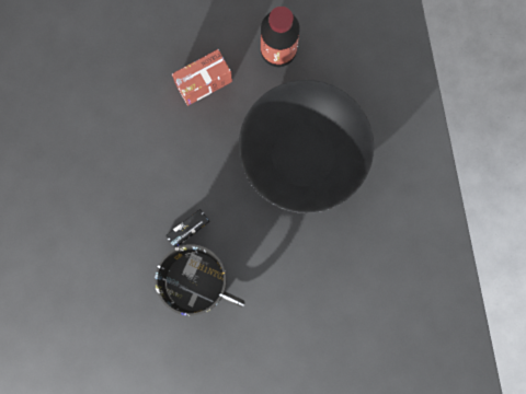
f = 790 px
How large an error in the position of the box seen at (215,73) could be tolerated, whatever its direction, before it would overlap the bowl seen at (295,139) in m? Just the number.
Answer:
0.059
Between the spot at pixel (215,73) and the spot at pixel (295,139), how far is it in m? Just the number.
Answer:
0.143
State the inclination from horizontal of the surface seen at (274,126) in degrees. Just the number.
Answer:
39
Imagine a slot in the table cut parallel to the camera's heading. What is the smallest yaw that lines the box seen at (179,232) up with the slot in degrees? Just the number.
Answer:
49
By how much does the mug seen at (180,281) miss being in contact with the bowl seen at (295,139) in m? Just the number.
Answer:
0.096
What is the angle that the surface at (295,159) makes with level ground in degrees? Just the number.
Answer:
0
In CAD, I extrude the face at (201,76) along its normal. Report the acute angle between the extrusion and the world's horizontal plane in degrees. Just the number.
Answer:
90
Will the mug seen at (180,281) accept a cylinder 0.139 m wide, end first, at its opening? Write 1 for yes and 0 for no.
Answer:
0
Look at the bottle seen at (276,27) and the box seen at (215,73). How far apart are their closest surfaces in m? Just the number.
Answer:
0.055
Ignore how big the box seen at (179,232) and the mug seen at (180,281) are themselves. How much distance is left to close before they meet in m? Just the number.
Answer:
0.011
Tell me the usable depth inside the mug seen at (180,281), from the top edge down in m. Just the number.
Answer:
0.076
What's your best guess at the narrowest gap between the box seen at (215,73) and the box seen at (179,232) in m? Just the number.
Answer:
0.148
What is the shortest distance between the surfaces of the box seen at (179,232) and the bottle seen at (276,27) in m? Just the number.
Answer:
0.227
